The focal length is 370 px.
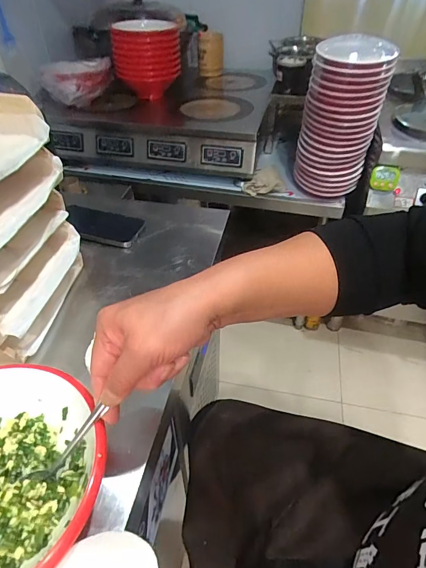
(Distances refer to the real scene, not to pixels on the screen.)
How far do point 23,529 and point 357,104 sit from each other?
3.471ft

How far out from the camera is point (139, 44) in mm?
1143

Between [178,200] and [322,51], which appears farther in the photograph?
[178,200]

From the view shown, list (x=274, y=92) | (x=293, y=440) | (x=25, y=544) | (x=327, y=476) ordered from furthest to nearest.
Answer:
(x=274, y=92) → (x=293, y=440) → (x=327, y=476) → (x=25, y=544)

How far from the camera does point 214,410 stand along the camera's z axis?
2.123ft

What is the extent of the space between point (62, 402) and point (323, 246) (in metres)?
0.29

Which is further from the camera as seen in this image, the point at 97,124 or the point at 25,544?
the point at 97,124

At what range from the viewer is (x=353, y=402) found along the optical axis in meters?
1.27

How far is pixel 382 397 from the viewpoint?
1285mm

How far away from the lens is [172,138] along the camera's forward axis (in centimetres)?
113.3

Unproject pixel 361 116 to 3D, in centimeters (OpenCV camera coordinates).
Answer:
(39.0, -44.0, 96.8)

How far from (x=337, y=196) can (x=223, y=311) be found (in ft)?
3.08

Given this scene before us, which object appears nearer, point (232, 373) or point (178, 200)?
point (178, 200)

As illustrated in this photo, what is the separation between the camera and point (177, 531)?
953 mm

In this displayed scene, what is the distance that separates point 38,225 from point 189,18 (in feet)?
5.54

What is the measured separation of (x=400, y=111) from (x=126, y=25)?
920 mm

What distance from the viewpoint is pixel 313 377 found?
1.31 meters

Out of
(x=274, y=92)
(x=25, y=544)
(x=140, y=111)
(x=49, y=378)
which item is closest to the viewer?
(x=25, y=544)

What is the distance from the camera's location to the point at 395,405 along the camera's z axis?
1.27 meters

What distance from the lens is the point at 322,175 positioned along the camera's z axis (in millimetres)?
1100

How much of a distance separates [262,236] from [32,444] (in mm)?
950

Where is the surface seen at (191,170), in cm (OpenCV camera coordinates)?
(-7.0, -36.3, 118.0)

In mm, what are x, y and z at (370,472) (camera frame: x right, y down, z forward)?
(199, 238, 465)
